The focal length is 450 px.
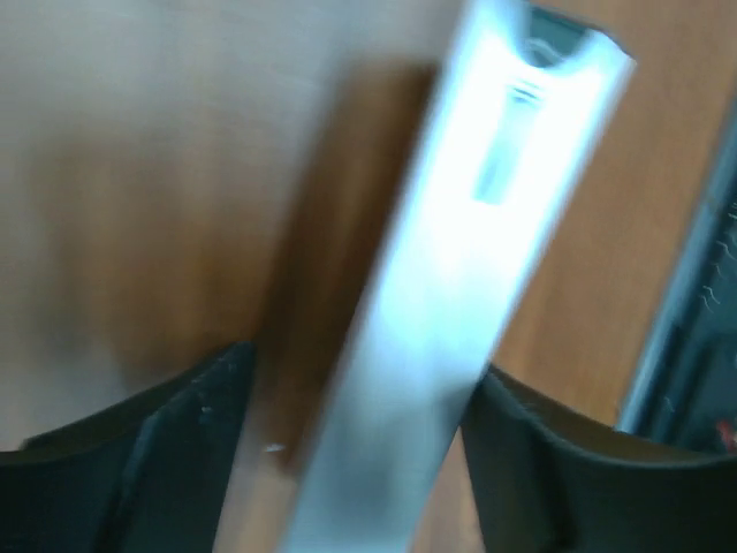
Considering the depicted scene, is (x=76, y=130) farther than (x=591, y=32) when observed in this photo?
Yes

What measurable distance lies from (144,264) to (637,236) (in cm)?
21.1

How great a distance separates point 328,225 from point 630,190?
143 millimetres

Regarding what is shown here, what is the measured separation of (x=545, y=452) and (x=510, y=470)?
0.067ft

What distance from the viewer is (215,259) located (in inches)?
5.43

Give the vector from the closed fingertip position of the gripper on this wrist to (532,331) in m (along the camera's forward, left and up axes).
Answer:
(0.056, -0.080, 0.001)

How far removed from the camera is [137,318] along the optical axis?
134 mm

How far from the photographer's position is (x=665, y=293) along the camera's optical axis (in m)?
0.236

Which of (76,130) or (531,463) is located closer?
(531,463)

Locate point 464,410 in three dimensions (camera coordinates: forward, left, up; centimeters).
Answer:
(11.6, -2.3, -3.4)

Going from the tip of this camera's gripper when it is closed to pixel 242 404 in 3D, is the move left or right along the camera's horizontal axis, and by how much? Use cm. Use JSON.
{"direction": "left", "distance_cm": 3.3}

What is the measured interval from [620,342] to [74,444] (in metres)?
0.241

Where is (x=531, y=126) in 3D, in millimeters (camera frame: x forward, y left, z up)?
(96, -33, 33)

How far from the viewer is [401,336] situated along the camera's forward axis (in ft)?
0.353

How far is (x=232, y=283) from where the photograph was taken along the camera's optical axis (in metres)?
0.142

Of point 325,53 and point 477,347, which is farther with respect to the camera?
point 325,53

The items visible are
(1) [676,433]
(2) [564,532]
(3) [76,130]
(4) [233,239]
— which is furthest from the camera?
(1) [676,433]

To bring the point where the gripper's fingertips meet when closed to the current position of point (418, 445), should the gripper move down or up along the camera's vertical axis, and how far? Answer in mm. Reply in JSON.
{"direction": "down", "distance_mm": 18}

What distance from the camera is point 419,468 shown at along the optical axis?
0.387 feet

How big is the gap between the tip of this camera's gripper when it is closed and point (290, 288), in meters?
0.030

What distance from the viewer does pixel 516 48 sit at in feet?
0.302

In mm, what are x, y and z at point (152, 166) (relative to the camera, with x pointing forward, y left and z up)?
(123, 62, 31)

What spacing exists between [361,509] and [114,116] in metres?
0.122

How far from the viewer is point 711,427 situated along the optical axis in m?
0.286

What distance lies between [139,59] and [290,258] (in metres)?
0.068

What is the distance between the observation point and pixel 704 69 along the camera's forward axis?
19.7cm

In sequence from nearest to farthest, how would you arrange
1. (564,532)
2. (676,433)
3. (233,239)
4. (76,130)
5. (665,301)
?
(564,532), (76,130), (233,239), (665,301), (676,433)
